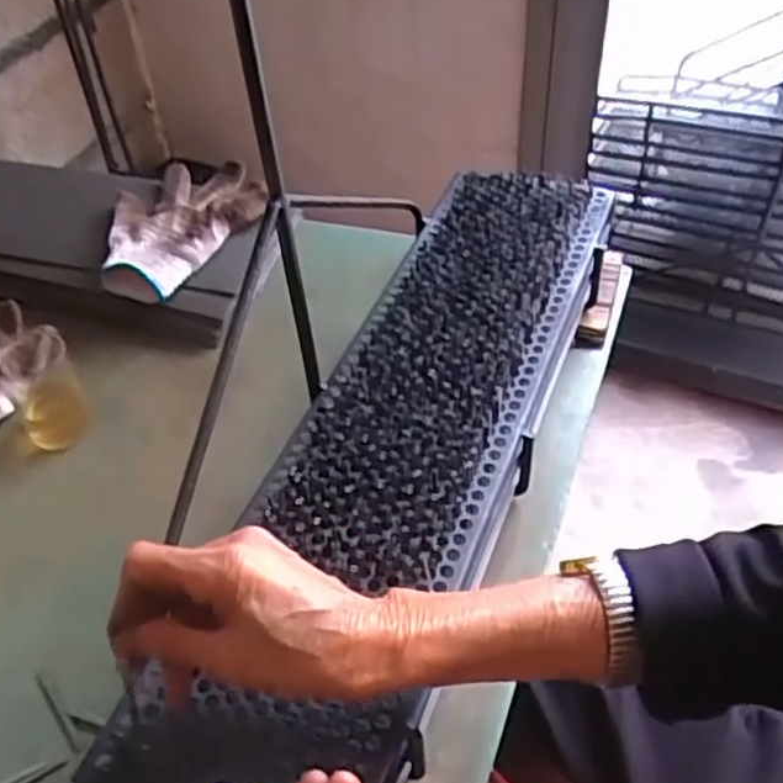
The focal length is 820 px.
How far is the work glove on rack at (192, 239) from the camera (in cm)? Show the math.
Edge pixels: (103, 286), (242, 165)
True size ≈ 17.7 cm
Apparent size = √((242 - 103)² + (286 - 165)²) = 184 px
Depth = focal length × true size / apparent size = 820 × 17.7 / 184 = 78.9 cm
